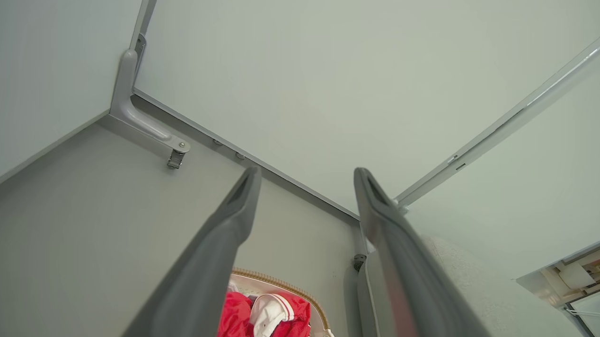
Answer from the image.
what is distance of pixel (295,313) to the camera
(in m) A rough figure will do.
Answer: Roughly 0.44 meters.
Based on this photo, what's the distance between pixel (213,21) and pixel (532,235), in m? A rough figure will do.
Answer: The distance is about 1.51 meters.
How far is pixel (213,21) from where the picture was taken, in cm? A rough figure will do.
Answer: Its depth is about 62 centimeters.
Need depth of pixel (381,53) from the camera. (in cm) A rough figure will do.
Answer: Estimated at 64 centimeters.
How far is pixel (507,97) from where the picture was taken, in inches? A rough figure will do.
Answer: About 26 inches.
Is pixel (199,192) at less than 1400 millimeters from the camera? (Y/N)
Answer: Y
